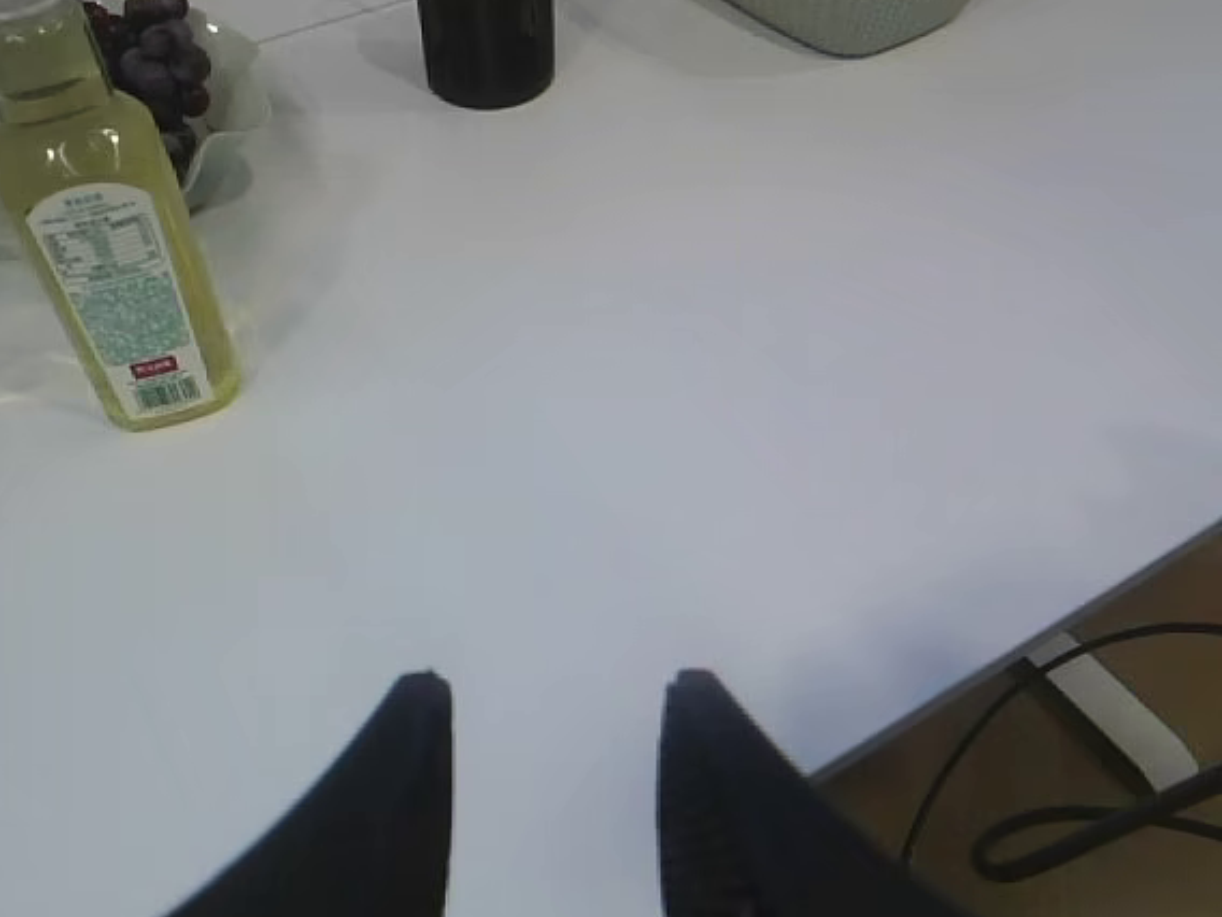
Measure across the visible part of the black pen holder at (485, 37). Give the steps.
Actual size ≈ 7.8 cm
Opposite edges: (422, 48), (553, 48)
Apparent size = 553 - 422 = 131 px
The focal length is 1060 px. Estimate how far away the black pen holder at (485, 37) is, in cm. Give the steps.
Depth = focal length × actual size / apparent size = 1060 × 7.8 / 131 = 63.1 cm
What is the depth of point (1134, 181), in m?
0.573
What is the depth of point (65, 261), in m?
0.401
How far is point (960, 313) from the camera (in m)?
0.512
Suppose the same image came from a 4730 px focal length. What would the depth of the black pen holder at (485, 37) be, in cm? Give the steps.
Depth = focal length × actual size / apparent size = 4730 × 7.8 / 131 = 281.6 cm
